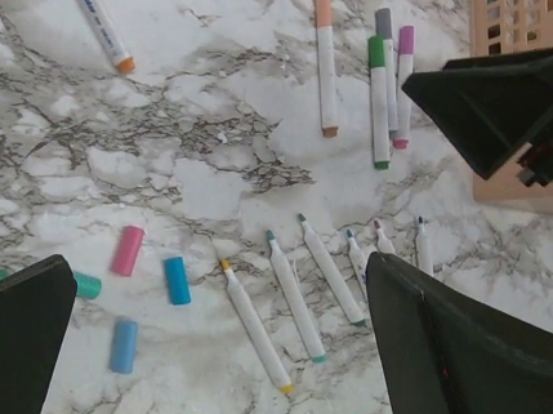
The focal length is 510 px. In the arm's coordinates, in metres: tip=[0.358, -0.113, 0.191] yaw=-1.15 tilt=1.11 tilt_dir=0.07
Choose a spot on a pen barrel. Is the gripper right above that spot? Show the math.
Pen barrel: pixel (93, 8)
Where the gripper would land: (57, 265)
Error right in the picture ≈ 0.012 m
Error up in the picture ≈ 0.157 m
Picture right, in the arm's axes = (cos(yaw), sin(yaw)) = (cos(-1.15), sin(-1.15)) = (0.408, -0.913)
Picture up, in the arm's axes = (-sin(yaw), cos(yaw)) = (0.913, 0.408)
Move = error right × picture right + error up × picture up = 0.012 × (0.408, -0.913) + 0.157 × (0.913, 0.408) = (0.148, 0.053) m
Target = tip + move = (0.358, -0.113) + (0.148, 0.053) = (0.506, -0.060) m
Distance to move = √(0.148² + 0.053²) = 0.157 m
Lined up (within 0.02 m)? 0.157 ≥ 0.02, so no
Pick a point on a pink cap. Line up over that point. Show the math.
Pink cap: pixel (123, 266)
Where the gripper would land: (57, 265)
Error right in the picture ≈ 0.038 m
Error up in the picture ≈ -0.002 m
Picture right, in the arm's axes = (cos(yaw), sin(yaw)) = (cos(-1.15), sin(-1.15)) = (0.408, -0.913)
Picture up, in the arm's axes = (-sin(yaw), cos(yaw)) = (0.913, 0.408)
Move = error right × picture right + error up × picture up = 0.038 × (0.408, -0.913) + (-0.002) × (0.913, 0.408) = (0.014, -0.036) m
Target = tip + move = (0.358, -0.113) + (0.014, -0.036) = (0.372, -0.149) m
Distance to move = √(0.014² + (-0.036)²) = 0.039 m
Lined up already (within 0.02 m)? 0.039 ≥ 0.02, so no
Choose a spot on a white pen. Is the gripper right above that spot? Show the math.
White pen: pixel (303, 316)
Where the gripper would land: (57, 265)
Error right in the picture ≈ 0.182 m
Error up in the picture ≈ -0.040 m
Picture right, in the arm's axes = (cos(yaw), sin(yaw)) = (cos(-1.15), sin(-1.15)) = (0.408, -0.913)
Picture up, in the arm's axes = (-sin(yaw), cos(yaw)) = (0.913, 0.408)
Move = error right × picture right + error up × picture up = 0.182 × (0.408, -0.913) + (-0.040) × (0.913, 0.408) = (0.038, -0.182) m
Target = tip + move = (0.358, -0.113) + (0.038, -0.182) = (0.396, -0.295) m
Distance to move = √(0.038² + (-0.182)²) = 0.186 m
Lined up (within 0.02 m)? 0.186 ≥ 0.02, so no
